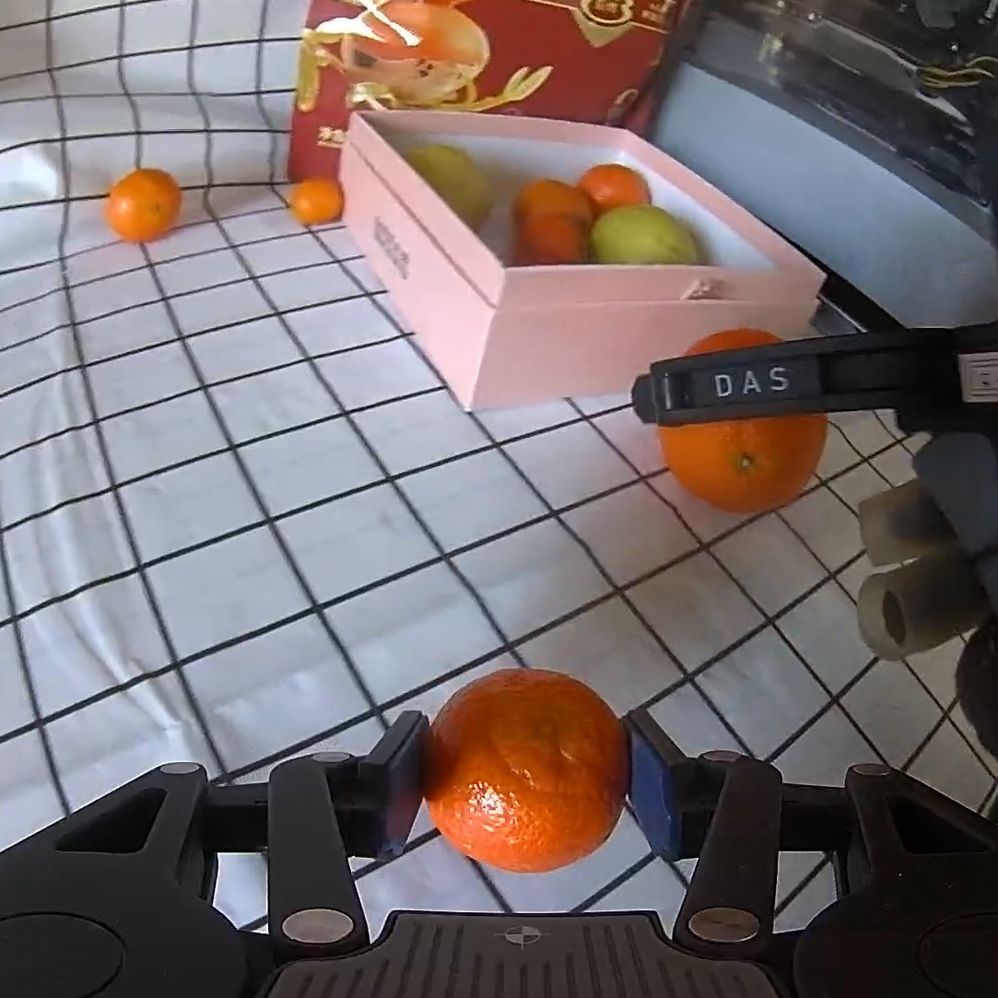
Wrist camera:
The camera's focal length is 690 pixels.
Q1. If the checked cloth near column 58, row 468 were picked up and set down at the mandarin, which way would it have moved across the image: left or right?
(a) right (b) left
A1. a

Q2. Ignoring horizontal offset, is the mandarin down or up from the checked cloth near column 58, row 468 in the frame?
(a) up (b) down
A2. b

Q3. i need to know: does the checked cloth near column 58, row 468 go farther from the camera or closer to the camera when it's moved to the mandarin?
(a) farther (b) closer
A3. b

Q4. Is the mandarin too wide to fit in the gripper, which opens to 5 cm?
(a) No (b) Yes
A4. a

